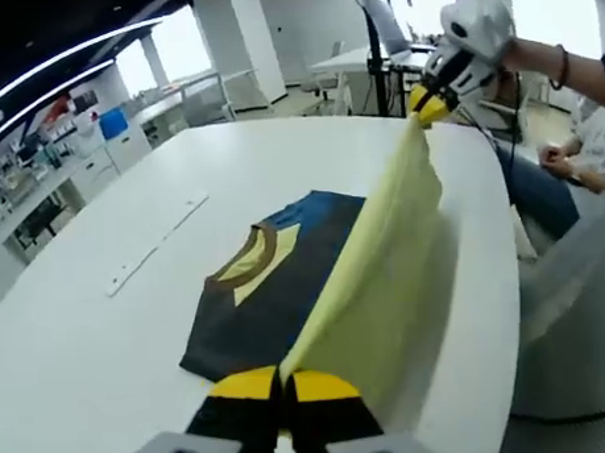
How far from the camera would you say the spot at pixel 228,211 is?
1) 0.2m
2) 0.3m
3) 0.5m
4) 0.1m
3
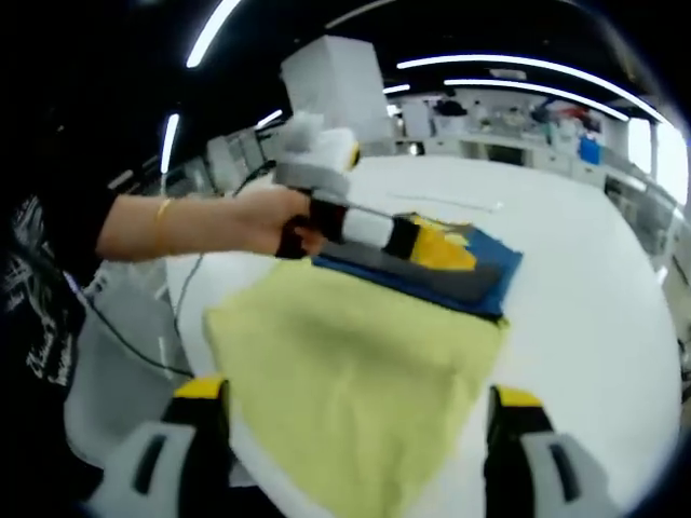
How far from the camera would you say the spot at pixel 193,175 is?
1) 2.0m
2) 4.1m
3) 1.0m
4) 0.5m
2
